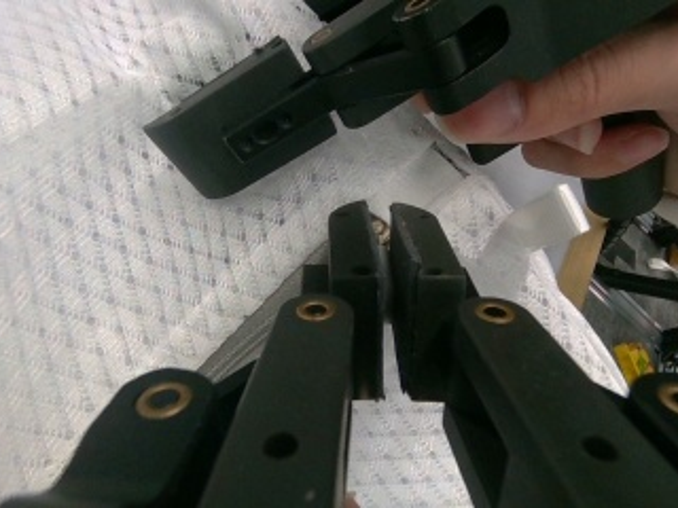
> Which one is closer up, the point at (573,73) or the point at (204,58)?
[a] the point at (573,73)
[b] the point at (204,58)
a
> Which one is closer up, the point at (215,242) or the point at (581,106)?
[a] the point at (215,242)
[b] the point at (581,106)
b
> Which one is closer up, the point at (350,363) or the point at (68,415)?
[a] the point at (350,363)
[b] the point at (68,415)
a
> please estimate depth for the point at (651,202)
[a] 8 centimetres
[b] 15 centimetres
b
